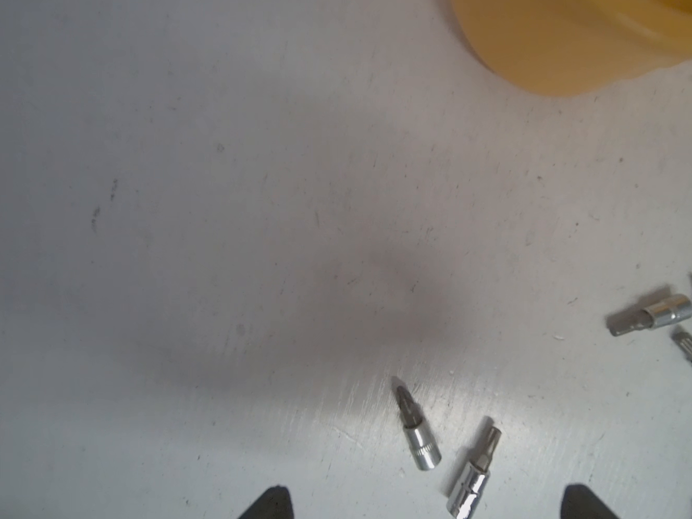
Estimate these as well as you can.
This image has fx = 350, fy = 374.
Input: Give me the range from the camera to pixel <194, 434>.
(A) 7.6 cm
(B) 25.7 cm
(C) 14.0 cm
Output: (C)
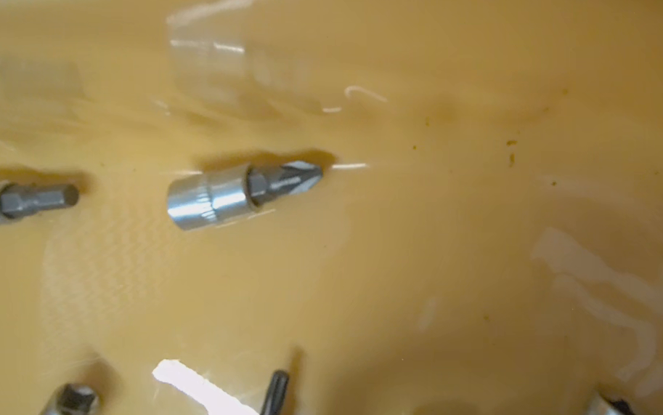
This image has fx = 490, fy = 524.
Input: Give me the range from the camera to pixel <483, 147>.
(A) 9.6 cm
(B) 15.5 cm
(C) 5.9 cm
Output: (A)
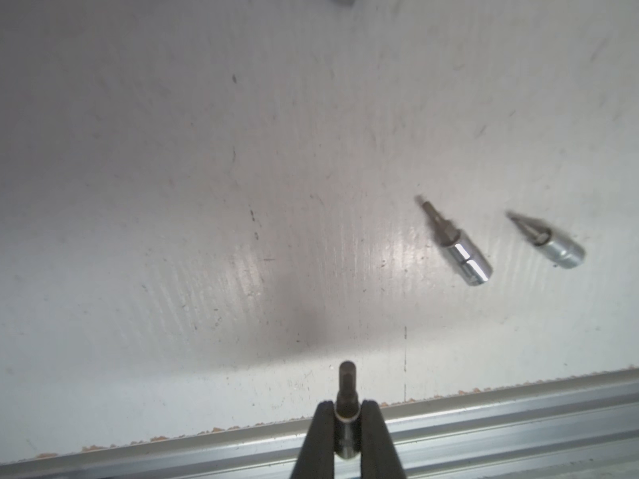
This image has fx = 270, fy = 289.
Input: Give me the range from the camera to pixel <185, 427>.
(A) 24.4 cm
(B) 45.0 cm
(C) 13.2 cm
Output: (C)
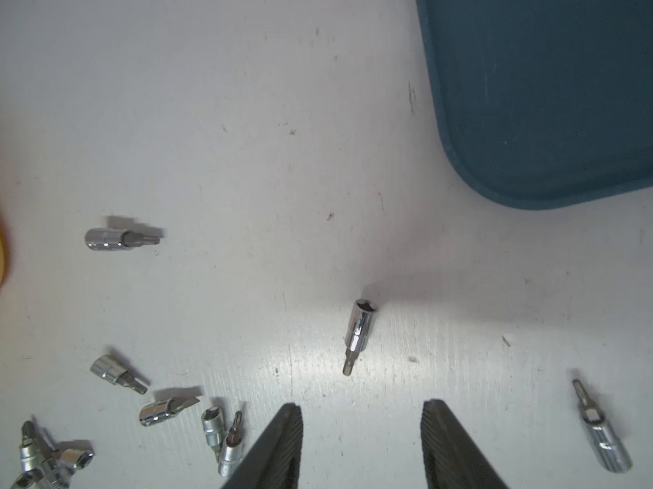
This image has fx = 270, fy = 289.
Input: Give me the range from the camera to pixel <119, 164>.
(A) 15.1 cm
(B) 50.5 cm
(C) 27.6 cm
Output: (A)
